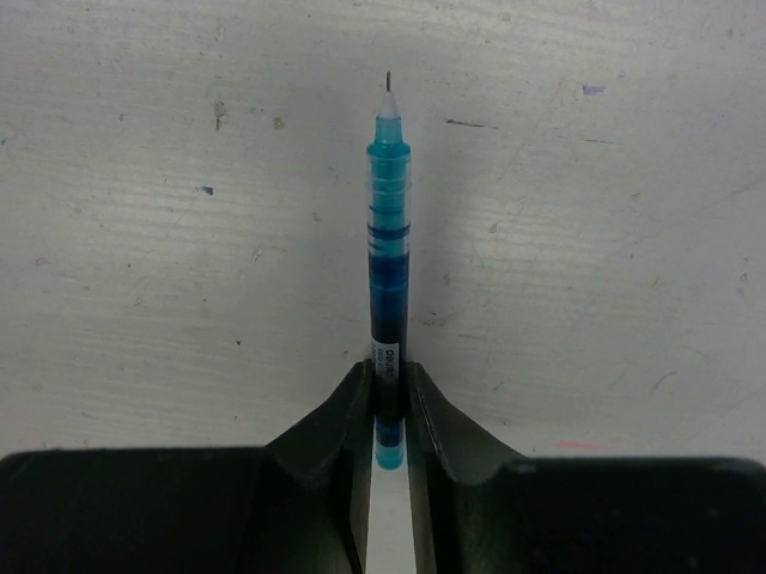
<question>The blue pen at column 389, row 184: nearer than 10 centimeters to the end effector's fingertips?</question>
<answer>yes</answer>
